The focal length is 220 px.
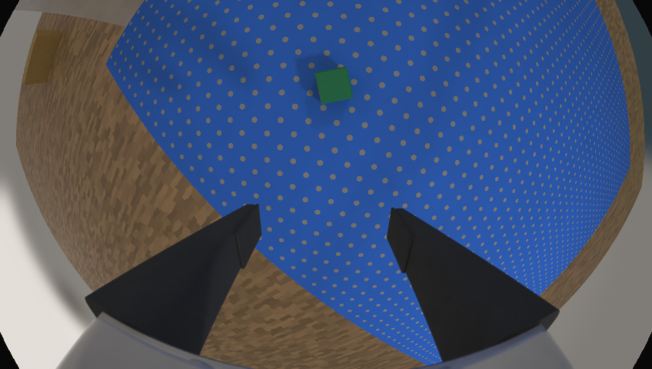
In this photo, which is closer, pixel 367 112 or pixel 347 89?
pixel 347 89

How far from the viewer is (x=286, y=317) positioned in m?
1.542

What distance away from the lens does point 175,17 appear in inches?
6.71

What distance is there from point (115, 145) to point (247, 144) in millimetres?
1739

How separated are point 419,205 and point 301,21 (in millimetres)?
237

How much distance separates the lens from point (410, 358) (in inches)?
71.14

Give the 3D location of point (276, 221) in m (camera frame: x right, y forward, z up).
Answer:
(-0.058, 0.253, -0.043)

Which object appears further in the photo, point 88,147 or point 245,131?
point 88,147

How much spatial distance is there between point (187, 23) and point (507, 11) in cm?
39.2

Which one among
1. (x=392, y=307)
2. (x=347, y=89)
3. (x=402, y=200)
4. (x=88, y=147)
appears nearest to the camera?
(x=347, y=89)

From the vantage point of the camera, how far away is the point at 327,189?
0.237 metres

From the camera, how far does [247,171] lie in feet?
0.765

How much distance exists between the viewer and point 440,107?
0.204 metres

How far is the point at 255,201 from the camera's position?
0.245 m

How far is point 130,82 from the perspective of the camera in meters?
0.196

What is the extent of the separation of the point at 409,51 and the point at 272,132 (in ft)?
0.538

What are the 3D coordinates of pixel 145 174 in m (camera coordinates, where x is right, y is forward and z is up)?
(-1.235, 1.175, 0.071)
